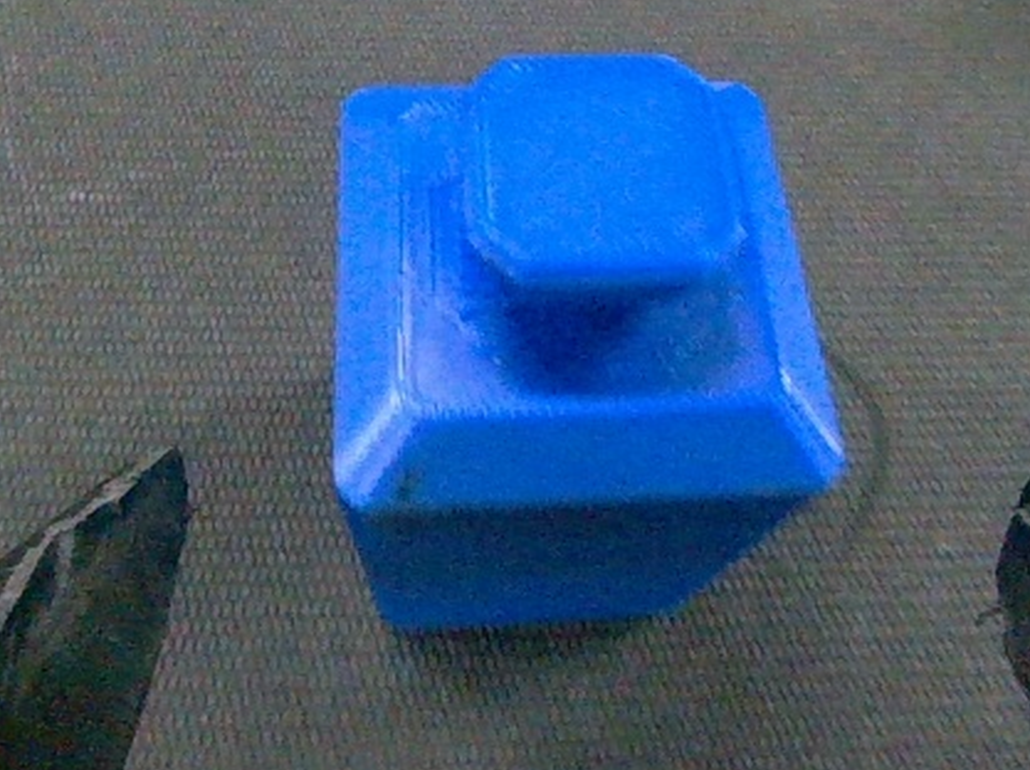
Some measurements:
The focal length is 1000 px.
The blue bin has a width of 45 mm.
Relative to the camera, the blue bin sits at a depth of 89 mm.
